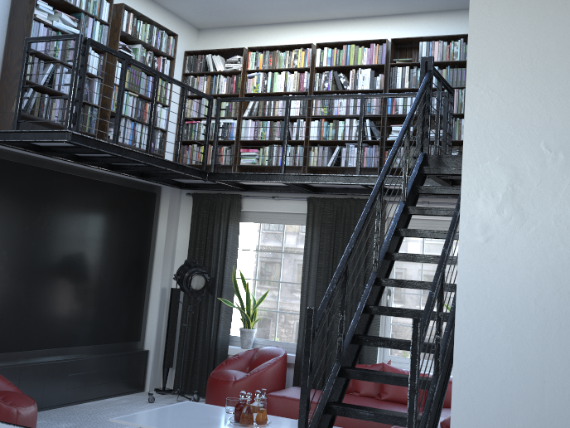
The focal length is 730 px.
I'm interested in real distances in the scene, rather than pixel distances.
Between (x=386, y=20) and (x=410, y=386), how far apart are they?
5.65 meters

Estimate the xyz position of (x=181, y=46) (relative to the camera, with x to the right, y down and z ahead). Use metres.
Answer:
(-1.30, -2.09, 9.06)

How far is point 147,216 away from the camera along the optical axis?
883 cm

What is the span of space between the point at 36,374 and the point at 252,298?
2614mm

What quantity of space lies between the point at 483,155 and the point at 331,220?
517 centimetres

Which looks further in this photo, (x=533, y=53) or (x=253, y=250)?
(x=253, y=250)

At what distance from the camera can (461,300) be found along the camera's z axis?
3.09 m

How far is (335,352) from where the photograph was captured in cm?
805

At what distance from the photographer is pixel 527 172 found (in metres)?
3.03

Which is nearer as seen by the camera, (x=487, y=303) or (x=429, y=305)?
(x=487, y=303)

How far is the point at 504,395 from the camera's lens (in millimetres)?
2985

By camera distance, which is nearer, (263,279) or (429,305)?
(429,305)

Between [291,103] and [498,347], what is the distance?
5.77 meters

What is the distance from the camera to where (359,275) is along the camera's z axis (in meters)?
8.01

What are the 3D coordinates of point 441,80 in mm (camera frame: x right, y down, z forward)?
(1398, -1189, 6443)

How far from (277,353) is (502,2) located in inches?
216

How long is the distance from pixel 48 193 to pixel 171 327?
7.78ft

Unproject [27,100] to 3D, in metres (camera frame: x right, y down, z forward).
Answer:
(-2.29, -1.01, 6.51)

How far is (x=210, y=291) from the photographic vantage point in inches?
320

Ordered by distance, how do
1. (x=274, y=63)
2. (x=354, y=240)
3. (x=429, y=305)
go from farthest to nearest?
1. (x=274, y=63)
2. (x=354, y=240)
3. (x=429, y=305)

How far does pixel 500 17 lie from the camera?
3.14m

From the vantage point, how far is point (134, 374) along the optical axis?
8.66 metres

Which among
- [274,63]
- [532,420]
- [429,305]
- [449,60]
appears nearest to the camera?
[532,420]
